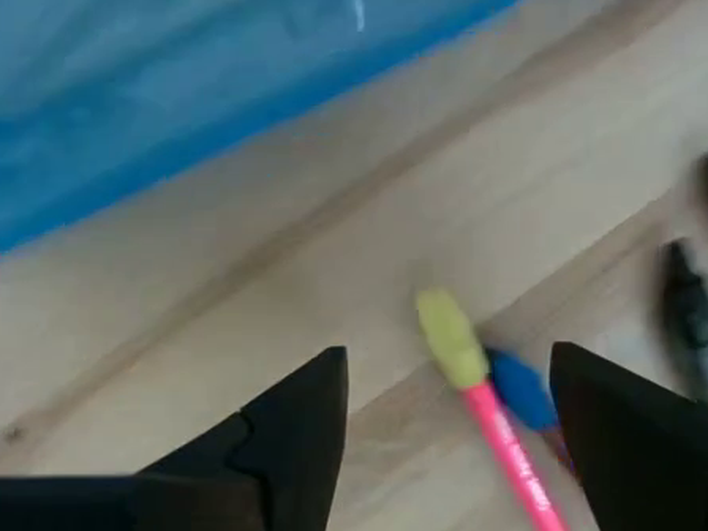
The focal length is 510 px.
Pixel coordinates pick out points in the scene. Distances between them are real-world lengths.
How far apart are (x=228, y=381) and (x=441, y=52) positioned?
0.081 meters

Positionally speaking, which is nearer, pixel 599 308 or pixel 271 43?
pixel 271 43

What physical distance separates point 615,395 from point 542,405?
0.140 ft

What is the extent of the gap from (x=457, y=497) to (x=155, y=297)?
87 mm

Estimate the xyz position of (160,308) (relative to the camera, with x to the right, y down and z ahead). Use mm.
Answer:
(-39, 9, 108)

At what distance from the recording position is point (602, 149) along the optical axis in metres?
0.108

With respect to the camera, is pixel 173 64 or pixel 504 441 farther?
pixel 504 441

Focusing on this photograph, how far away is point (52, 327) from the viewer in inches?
4.20

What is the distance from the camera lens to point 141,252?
0.342ft

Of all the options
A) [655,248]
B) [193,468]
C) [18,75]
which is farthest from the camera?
[655,248]

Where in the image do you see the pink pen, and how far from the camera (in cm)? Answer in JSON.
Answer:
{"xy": [485, 424], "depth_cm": 11.7}

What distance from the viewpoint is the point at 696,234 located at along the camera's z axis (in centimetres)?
11.5

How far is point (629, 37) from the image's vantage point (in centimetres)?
10.2

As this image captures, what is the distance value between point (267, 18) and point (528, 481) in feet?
0.377

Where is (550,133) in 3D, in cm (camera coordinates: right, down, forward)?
(4.2, -2.8, 10.6)

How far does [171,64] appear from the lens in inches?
3.74

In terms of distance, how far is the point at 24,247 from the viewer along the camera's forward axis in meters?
0.102

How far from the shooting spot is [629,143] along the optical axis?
4.26 inches
